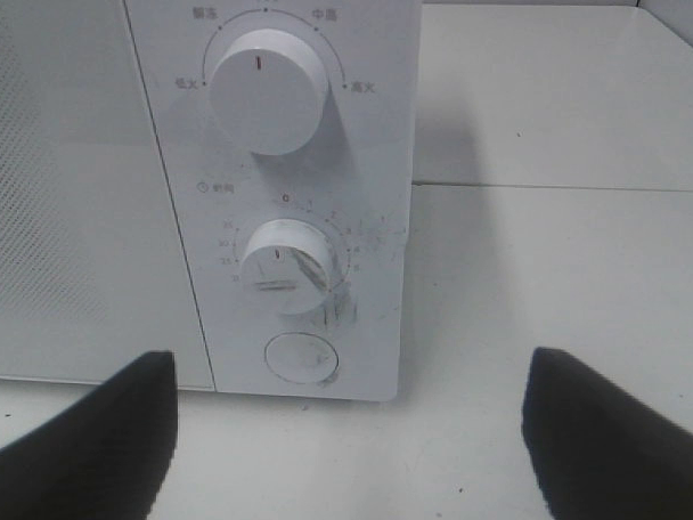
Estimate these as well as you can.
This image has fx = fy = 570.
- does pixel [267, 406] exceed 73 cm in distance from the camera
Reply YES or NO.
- NO
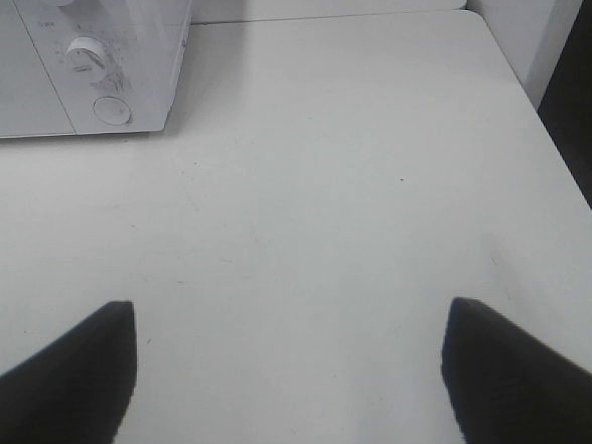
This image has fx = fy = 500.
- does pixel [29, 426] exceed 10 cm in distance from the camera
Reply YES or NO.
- NO
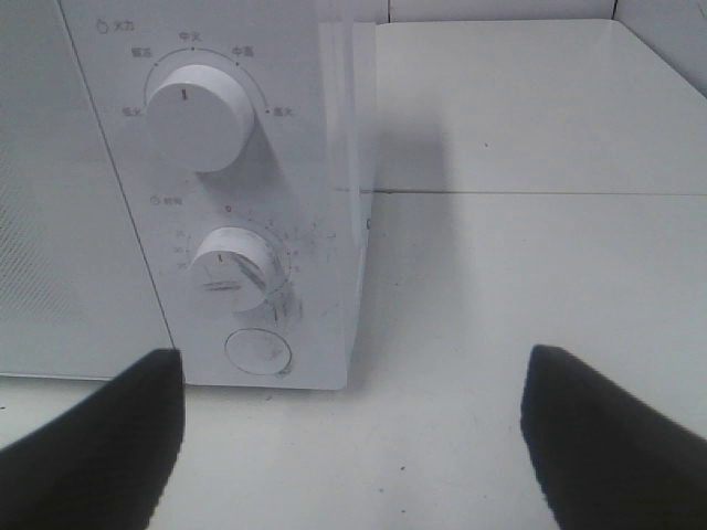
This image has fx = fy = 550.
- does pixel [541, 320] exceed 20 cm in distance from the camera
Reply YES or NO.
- YES
